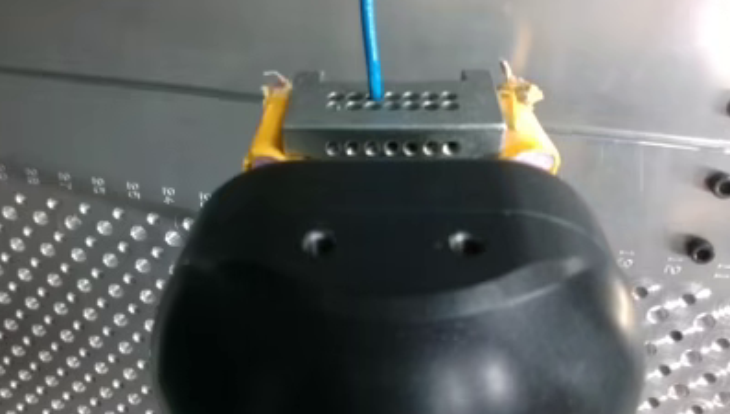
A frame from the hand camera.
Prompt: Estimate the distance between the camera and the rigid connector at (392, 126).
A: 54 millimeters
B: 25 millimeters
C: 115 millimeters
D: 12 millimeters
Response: C

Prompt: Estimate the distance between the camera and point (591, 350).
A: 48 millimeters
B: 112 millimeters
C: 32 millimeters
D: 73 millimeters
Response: D

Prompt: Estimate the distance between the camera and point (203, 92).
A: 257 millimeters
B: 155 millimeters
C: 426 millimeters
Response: A

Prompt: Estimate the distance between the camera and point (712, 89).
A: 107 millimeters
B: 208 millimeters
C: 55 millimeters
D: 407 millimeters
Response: B

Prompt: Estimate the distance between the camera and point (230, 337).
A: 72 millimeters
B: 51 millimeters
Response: A

